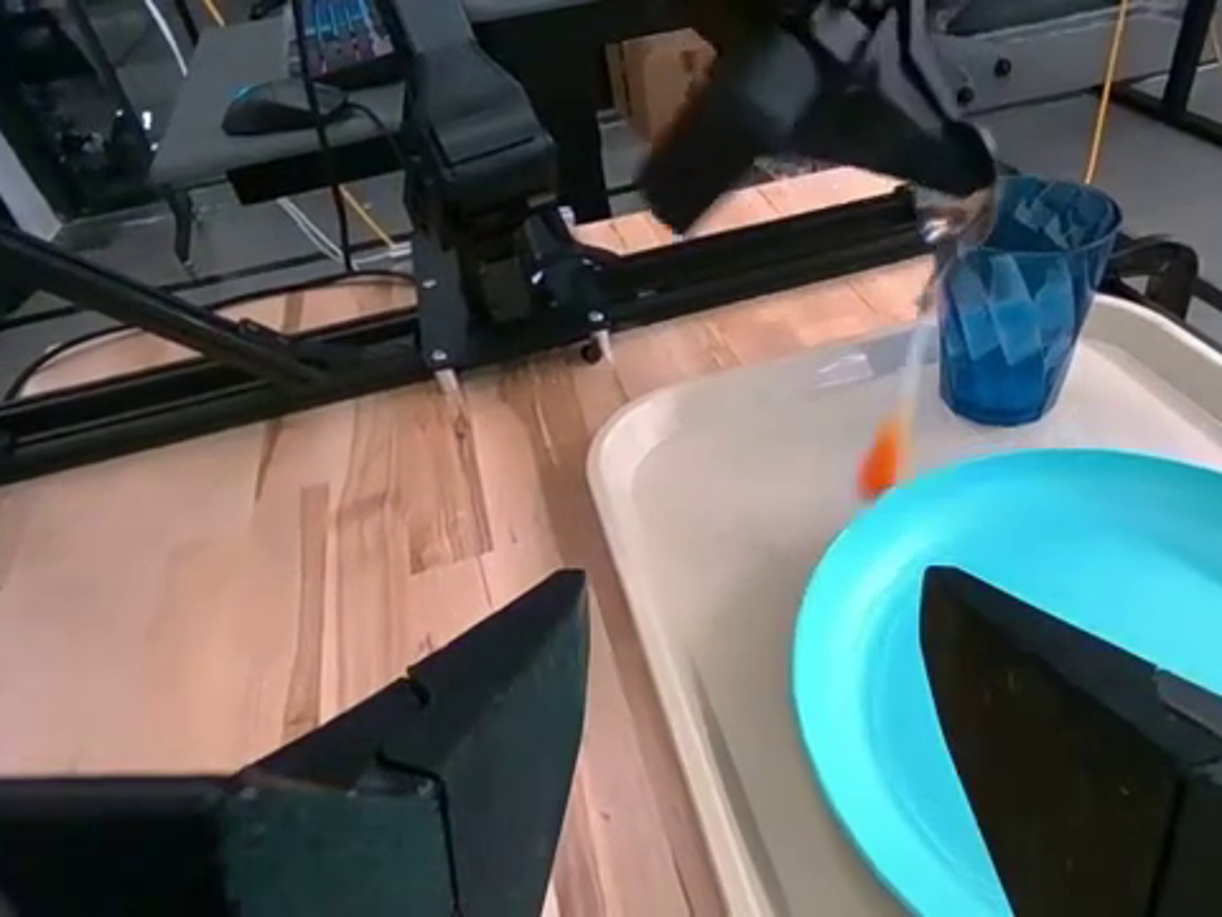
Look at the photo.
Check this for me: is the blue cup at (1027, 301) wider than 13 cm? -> no
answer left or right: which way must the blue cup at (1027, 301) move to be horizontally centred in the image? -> left
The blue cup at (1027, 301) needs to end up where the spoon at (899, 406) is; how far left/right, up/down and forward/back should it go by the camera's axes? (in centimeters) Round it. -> left: 4, down: 4 and forward: 10
